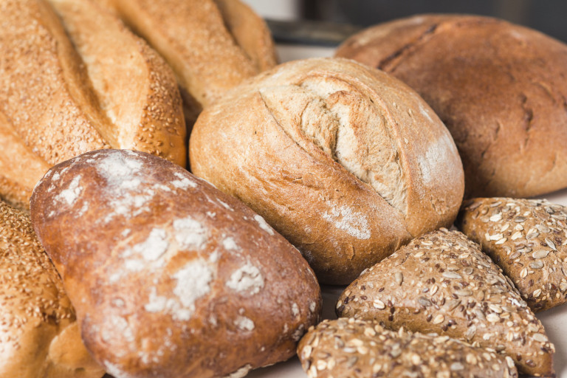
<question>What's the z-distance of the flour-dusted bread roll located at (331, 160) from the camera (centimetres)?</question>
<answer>about 43.7 cm</answer>
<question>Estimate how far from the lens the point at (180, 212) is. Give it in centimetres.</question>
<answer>about 39.5 cm</answer>
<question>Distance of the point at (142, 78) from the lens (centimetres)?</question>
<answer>about 51.1 cm</answer>
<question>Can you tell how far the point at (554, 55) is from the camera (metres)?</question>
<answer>about 0.598 m</answer>
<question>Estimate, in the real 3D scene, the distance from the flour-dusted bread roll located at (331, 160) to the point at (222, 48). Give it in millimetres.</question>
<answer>about 190 mm</answer>
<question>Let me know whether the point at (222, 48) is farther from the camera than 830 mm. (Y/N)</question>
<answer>N</answer>
